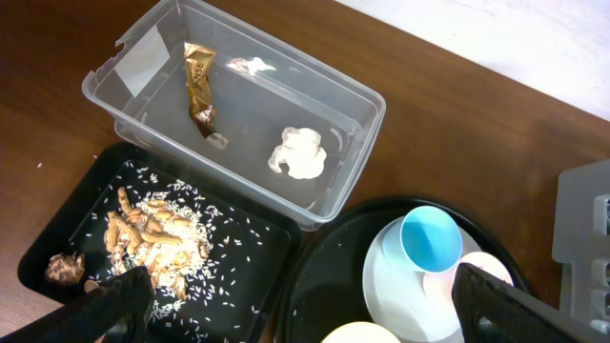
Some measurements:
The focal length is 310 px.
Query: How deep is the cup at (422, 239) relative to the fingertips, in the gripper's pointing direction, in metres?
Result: 0.236 meters
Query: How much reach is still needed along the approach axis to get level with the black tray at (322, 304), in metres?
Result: 0.213 meters
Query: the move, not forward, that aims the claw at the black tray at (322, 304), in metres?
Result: 0.022 meters right / 0.257 meters down
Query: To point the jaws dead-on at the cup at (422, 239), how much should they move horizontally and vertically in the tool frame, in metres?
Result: 0.145 meters right / 0.171 meters down
